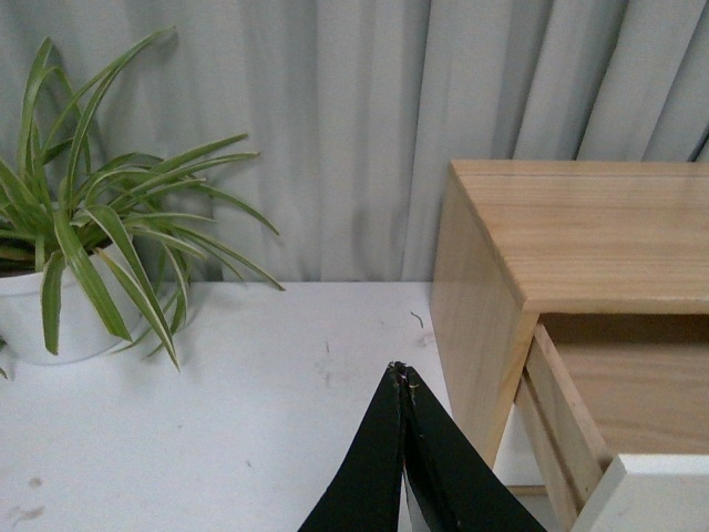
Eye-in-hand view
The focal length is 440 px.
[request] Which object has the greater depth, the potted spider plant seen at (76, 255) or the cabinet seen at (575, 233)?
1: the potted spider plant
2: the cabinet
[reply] 1
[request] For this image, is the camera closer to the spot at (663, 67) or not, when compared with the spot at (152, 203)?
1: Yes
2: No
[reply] 1
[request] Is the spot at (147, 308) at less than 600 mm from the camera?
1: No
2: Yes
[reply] 2
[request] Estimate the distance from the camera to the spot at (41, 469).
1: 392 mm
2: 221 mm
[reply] 1
